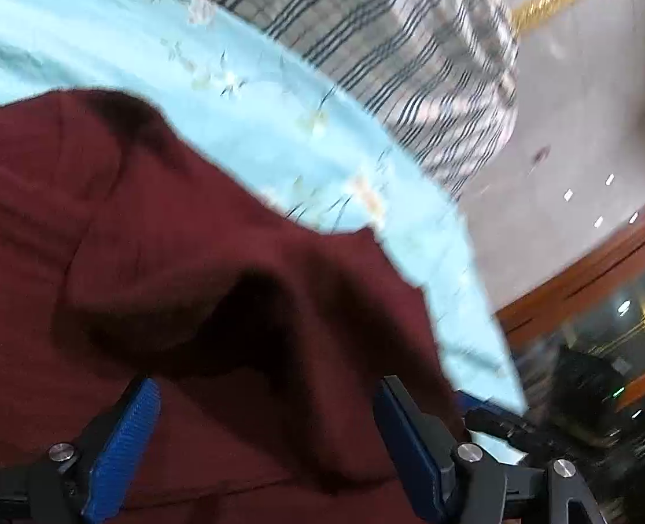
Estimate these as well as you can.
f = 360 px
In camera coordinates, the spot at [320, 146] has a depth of 436 millimetres.
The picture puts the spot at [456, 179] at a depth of 921 millimetres.
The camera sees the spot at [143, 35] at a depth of 245 millimetres.
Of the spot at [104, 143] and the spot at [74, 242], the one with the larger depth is the spot at [104, 143].
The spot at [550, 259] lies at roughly 1889 millimetres from the camera.
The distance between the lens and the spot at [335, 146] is 469 millimetres.
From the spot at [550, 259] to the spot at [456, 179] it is 1445 millimetres.
